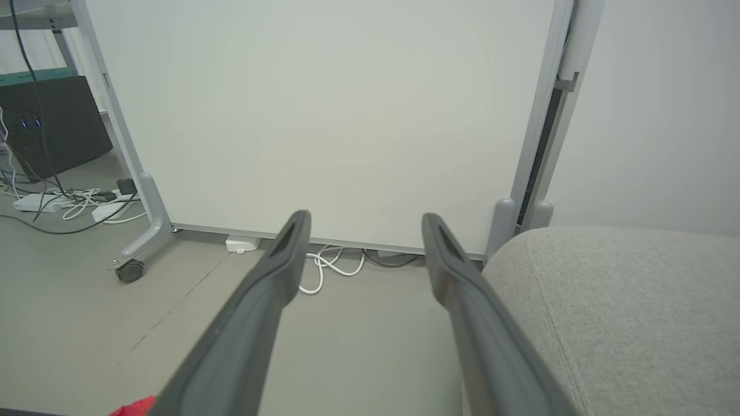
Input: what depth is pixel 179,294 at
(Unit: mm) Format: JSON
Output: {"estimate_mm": 718}
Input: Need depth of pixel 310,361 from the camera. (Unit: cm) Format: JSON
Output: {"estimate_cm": 56.2}
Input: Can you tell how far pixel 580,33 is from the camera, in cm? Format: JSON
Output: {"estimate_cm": 46.0}
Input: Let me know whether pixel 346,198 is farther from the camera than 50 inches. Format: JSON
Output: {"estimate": false}
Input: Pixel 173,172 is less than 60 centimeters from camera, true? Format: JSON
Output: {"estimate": false}
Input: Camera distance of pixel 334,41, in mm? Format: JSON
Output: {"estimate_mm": 541}
